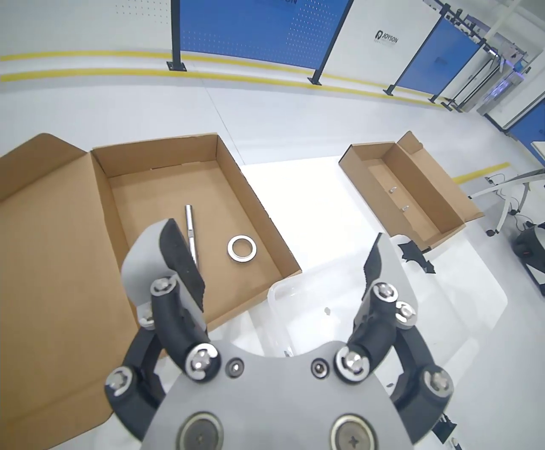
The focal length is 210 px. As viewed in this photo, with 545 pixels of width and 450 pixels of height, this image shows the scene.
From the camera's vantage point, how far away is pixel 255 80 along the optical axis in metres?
1.735

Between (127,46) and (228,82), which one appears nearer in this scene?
(127,46)

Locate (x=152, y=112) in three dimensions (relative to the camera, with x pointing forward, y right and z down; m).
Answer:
(1.188, -0.650, -0.686)

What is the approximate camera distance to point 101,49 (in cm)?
115.3

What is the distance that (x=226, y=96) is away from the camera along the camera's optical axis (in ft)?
4.951

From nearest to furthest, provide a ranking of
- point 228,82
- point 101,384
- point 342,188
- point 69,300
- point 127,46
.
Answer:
1. point 101,384
2. point 69,300
3. point 342,188
4. point 127,46
5. point 228,82

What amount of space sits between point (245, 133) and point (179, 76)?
0.678m

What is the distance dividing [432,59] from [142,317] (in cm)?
408.2

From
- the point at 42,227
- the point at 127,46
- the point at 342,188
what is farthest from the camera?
the point at 127,46

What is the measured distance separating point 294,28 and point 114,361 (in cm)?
213.1

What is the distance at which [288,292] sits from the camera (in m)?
0.360

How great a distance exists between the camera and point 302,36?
1.544 metres

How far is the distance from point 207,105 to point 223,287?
1.444m

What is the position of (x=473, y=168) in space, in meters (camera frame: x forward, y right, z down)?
(2.443, 2.751, -0.759)

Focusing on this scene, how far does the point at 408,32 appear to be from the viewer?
6.918 feet

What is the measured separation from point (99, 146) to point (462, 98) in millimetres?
5539

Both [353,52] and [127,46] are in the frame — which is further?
[353,52]

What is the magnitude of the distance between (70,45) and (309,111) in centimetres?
172.9

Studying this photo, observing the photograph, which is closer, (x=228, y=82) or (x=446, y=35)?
(x=228, y=82)

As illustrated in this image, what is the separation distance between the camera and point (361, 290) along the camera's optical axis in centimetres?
41.1

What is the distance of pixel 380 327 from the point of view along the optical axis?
69 mm

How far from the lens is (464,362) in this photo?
0.387 metres

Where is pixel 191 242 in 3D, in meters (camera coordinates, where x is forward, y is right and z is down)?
(0.353, -0.120, 0.027)
